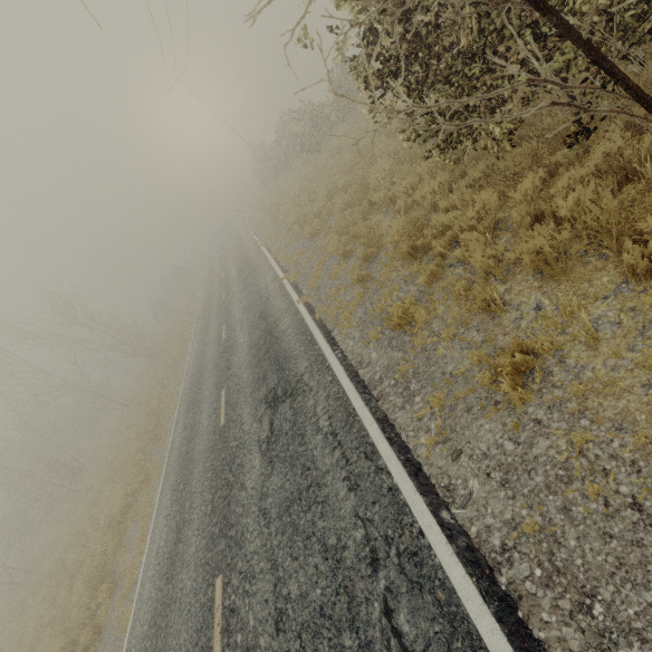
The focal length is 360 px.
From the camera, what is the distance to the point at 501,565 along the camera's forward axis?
311 cm

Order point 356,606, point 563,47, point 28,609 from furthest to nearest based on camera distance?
point 28,609 → point 563,47 → point 356,606

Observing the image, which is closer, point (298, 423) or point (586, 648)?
point (586, 648)

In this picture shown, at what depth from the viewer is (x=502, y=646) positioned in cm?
272

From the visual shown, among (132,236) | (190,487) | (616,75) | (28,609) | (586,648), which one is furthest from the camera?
(132,236)

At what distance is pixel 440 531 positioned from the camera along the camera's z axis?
11.7 feet

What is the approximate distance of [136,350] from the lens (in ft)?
92.2

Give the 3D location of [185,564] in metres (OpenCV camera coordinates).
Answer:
(-2.74, 4.65, 6.97)

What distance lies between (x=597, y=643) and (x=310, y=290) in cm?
892

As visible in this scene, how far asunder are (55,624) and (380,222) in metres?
15.2

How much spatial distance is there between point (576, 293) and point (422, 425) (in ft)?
7.71

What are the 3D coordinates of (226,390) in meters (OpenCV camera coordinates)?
(-3.05, 1.95, 10.88)

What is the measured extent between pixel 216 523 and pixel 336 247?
7.21 m

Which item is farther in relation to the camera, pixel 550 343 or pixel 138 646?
pixel 138 646

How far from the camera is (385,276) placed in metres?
7.40

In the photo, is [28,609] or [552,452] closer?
[552,452]

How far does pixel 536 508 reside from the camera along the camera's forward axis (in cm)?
311

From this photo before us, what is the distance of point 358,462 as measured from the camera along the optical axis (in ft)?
16.2

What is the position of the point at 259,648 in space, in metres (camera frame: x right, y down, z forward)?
(-0.82, 3.95, 4.38)

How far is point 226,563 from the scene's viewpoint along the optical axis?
5.90 metres

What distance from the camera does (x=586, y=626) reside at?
8.35 ft

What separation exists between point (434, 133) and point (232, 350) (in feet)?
31.4

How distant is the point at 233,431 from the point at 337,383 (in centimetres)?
363
